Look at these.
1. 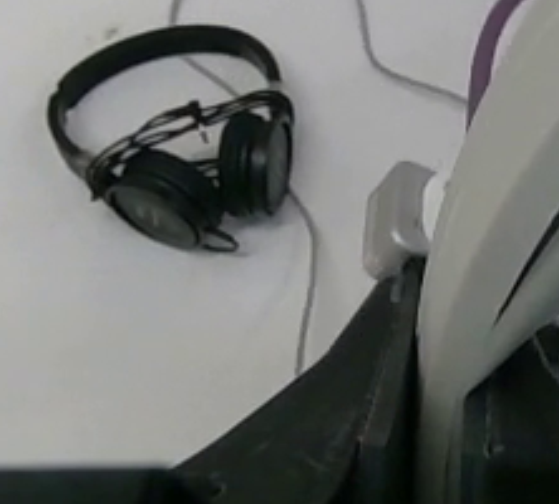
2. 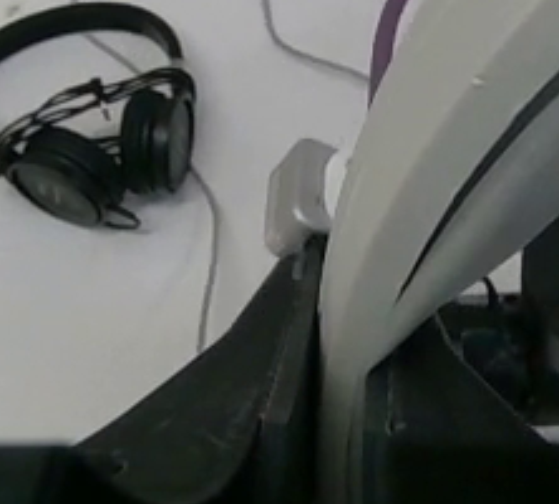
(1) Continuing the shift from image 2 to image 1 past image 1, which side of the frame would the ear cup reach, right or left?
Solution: right
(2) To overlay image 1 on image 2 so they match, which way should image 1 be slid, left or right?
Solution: left
